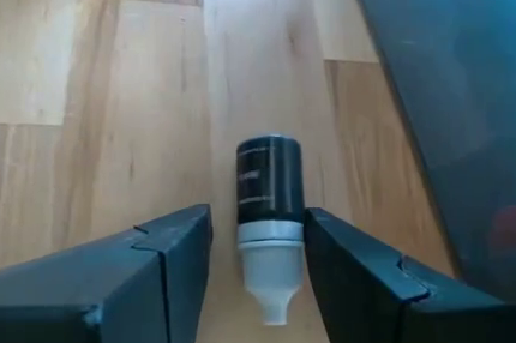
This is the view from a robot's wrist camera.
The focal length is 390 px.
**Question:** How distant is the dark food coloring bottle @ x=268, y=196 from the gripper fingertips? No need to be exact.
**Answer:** 11 mm

